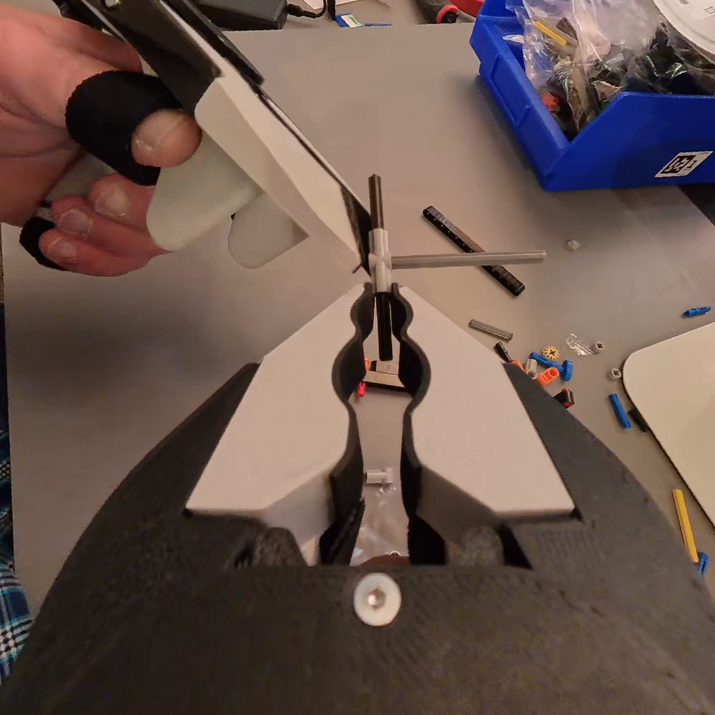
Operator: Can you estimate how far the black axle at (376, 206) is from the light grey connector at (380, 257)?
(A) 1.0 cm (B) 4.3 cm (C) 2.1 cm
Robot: (C) 2.1 cm
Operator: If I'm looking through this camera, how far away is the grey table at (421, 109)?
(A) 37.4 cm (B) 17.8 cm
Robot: (A) 37.4 cm
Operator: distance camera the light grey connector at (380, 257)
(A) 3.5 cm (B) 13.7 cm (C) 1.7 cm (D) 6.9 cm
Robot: (B) 13.7 cm
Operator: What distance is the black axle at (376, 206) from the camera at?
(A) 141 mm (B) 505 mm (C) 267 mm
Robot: (A) 141 mm
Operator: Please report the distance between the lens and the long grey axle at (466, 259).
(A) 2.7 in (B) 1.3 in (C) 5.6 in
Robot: (C) 5.6 in
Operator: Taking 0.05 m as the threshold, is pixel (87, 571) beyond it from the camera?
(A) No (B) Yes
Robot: (B) Yes
